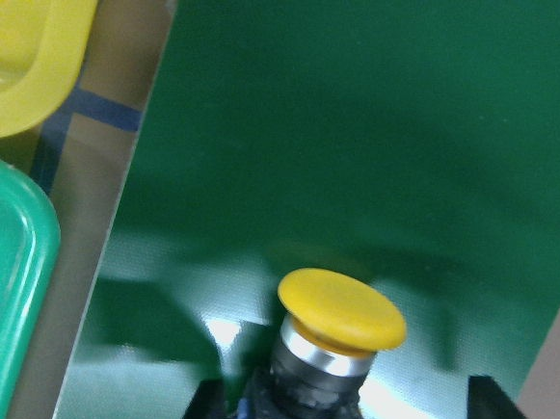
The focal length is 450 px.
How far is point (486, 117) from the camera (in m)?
0.139
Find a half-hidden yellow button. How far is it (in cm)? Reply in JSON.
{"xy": [350, 315], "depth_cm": 11.9}
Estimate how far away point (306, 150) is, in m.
0.134
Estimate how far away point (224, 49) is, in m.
0.125
